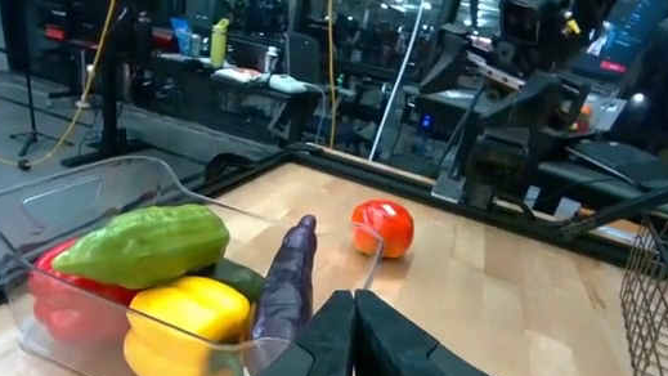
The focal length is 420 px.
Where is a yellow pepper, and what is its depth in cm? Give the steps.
Pixel: (191, 329)
Endpoints: (129, 333), (241, 333)
Apparent span = 241 − 129 = 112 px
True span ≈ 6.7 cm
Depth = focal length × true span ÷ apparent span = 420 × 6.7 ÷ 112 = 25.1 cm
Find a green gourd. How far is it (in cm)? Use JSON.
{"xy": [143, 246], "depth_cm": 25.3}
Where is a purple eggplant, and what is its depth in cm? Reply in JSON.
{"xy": [285, 278], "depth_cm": 28.8}
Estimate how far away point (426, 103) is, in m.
1.141
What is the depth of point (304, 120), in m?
2.320
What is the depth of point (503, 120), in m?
0.412
